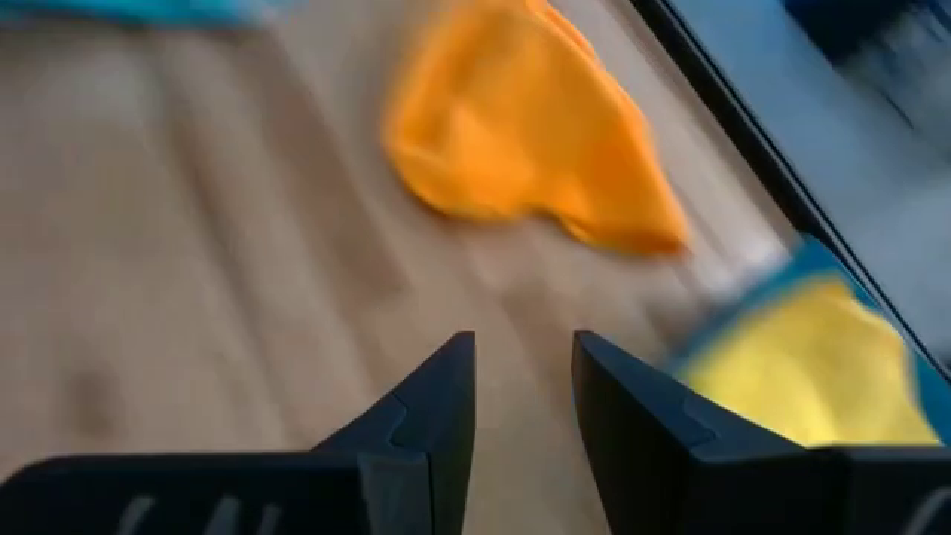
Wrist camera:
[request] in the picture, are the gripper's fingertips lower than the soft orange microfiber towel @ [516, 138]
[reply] yes
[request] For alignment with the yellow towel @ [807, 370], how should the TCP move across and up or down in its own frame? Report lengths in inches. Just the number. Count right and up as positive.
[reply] 7.4, -4.0
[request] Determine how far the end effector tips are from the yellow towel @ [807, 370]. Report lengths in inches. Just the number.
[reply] 10.3
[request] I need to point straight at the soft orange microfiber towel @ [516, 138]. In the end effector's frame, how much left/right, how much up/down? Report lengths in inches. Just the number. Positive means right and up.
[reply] 0.5, 0.9
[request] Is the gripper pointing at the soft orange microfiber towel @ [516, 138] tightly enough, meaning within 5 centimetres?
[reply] yes
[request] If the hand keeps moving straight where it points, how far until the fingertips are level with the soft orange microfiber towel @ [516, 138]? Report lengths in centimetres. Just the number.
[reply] 23.5
